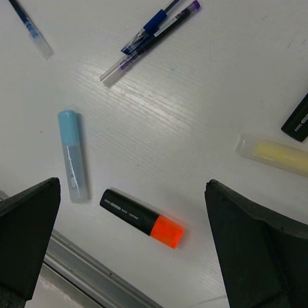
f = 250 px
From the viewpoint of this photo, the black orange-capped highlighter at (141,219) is 29 cm away.
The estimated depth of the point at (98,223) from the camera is 32 cm.
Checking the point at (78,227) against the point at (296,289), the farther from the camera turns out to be the point at (78,227).
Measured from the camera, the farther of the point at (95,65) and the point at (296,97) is the point at (95,65).
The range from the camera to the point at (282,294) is 7 cm.
